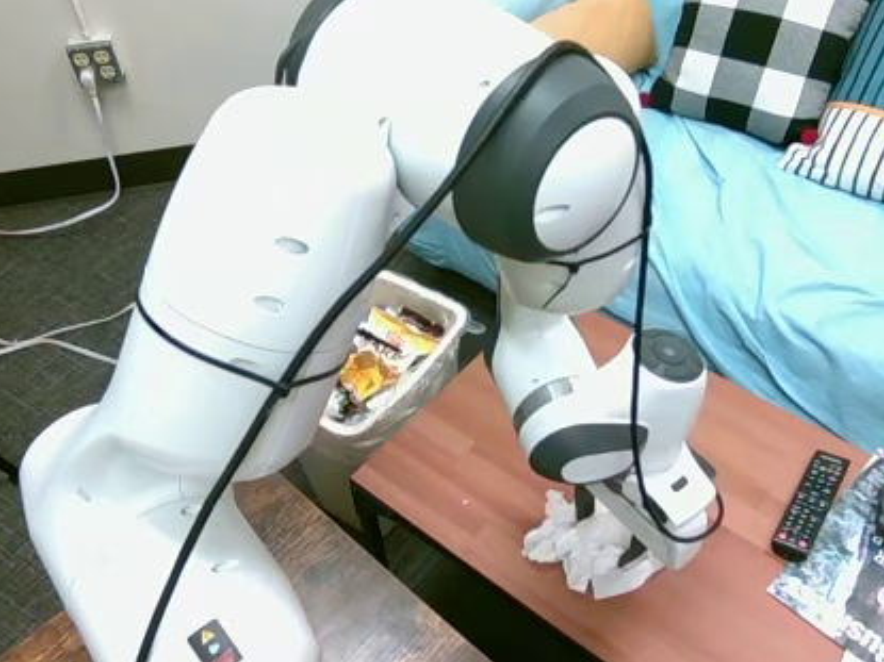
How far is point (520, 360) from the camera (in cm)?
77.5
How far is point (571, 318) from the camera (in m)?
0.59
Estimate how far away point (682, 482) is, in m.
0.82
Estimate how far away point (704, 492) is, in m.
0.82
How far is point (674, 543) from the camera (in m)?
0.83
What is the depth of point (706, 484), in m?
0.83
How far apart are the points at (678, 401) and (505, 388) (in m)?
0.16
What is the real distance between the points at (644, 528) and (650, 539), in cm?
1.3
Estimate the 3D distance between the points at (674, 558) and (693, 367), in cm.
23.5
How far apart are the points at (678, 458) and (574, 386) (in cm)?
15.7
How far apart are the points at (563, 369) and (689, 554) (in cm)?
25.5
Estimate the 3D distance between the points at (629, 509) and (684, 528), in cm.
7.8
